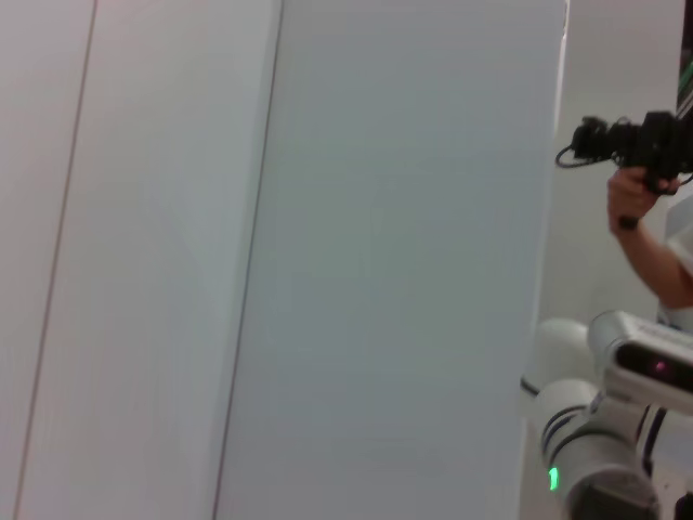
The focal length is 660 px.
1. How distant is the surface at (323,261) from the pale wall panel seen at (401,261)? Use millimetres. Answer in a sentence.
The distance from the pale wall panel seen at (401,261) to the surface at (323,261) is 100 mm.
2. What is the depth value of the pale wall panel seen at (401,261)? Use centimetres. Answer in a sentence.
The z-distance from the camera to the pale wall panel seen at (401,261) is 83.1 cm.
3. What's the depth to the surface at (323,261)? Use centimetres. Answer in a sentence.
The depth of the surface at (323,261) is 84.3 cm.
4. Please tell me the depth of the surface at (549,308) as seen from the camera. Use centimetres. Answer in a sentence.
The surface at (549,308) is at a depth of 180.1 cm.
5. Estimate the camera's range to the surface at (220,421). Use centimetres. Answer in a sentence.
In this image, the depth of the surface at (220,421) is roughly 82.1 cm.
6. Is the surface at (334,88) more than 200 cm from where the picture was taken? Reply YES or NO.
NO.
